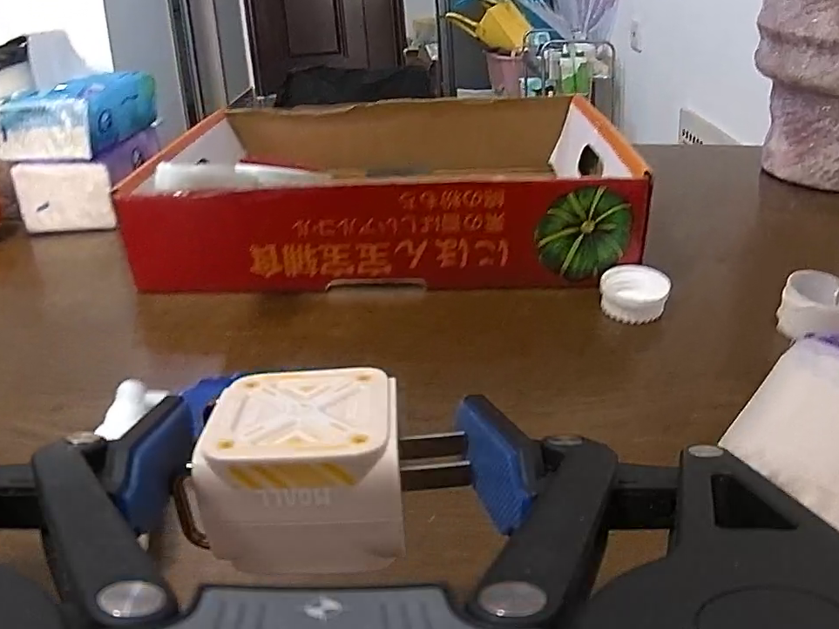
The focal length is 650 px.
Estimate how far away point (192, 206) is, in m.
0.384
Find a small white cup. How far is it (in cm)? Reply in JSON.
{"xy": [815, 302], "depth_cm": 27.7}
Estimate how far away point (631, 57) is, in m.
1.768
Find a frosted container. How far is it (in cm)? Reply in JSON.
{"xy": [815, 437], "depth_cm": 18.0}
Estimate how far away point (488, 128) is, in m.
0.559
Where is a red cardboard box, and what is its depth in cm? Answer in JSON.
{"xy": [384, 228], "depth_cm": 37.3}
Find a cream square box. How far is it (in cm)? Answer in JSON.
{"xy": [301, 463], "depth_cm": 11.1}
